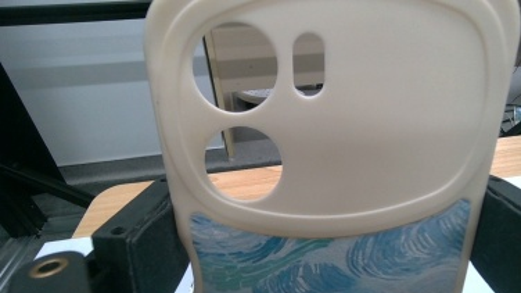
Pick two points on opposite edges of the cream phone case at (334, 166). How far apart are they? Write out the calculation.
Actual size ≈ 7.5 cm
Edge pixels: (165, 166), (489, 166)
Apparent size = 489 − 165 = 324 px
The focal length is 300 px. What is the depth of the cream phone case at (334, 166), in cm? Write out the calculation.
Distance = focal length × actual size ÷ apparent size = 300 × 7.5 ÷ 324 = 6.9 cm
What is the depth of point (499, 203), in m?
0.072
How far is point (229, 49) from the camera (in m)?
1.177
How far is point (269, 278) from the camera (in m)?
0.073
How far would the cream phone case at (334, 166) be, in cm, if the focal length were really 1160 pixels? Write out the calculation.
Distance = focal length × actual size ÷ apparent size = 1160 × 7.5 ÷ 324 = 26.9 cm
